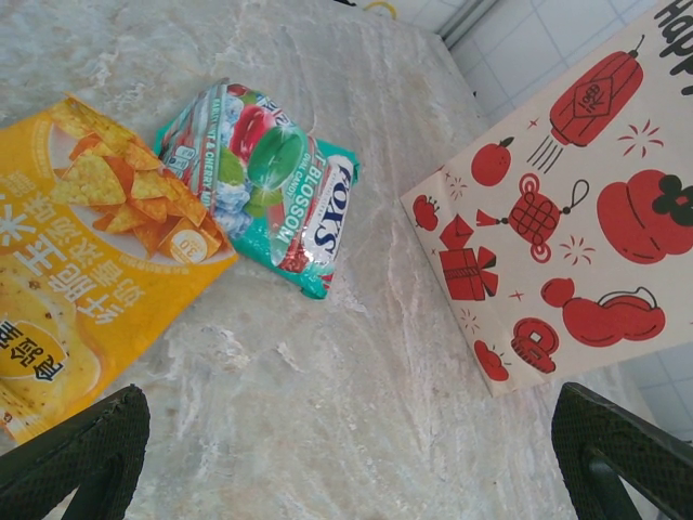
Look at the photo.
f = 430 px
If the yellow-orange chip packet at <76, 270> is towed to the left on screen, is it being pulled toward the teal candy packet at <270, 184>?
no
If you tore the picture into two strips with a vertical tear separating the teal candy packet at <270, 184> from the yellow-orange chip packet at <76, 270>, which strip would the teal candy packet at <270, 184> be on, the right or left strip?
right
